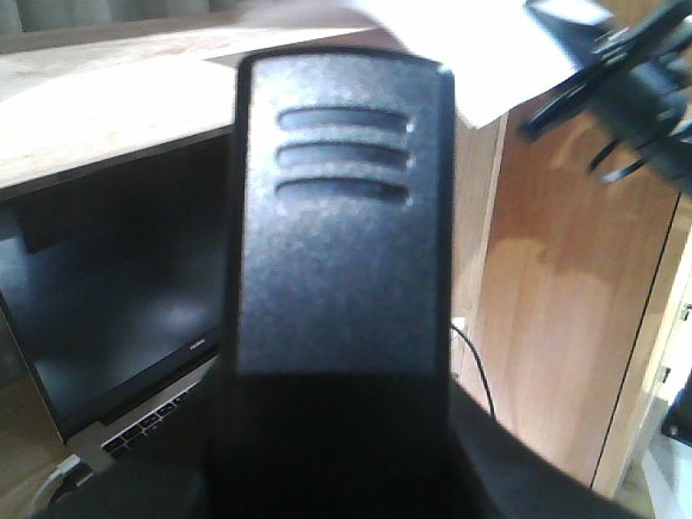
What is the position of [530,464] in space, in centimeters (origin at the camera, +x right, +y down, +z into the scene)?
(2.3, 2.6, 7.8)

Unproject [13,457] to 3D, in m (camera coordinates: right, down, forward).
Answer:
(-0.294, 0.175, 0.529)

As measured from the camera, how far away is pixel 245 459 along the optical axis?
0.08 m

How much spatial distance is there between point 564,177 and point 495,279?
0.660ft

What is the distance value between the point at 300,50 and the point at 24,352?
0.51 metres

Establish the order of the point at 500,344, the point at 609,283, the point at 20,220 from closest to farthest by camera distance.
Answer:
the point at 20,220
the point at 609,283
the point at 500,344

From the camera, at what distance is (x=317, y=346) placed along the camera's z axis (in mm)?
82

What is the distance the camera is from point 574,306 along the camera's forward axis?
33.32 inches

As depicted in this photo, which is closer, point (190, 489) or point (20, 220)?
point (190, 489)

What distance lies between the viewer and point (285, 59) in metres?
0.09

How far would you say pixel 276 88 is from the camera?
0.09m

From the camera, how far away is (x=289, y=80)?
90 millimetres

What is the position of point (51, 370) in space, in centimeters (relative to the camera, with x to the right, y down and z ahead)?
(-26.2, 9.9, 53.0)

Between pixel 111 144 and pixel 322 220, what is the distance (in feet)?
0.69

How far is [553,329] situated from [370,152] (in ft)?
2.81

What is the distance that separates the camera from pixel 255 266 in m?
0.08

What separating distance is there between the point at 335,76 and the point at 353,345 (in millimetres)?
40

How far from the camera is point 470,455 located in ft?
0.26

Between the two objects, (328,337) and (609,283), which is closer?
(328,337)

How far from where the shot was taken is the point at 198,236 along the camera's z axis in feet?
2.09

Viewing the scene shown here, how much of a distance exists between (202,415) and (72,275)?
0.50 m

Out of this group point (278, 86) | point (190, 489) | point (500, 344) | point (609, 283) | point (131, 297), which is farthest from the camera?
point (500, 344)

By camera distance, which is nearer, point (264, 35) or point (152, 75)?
point (152, 75)
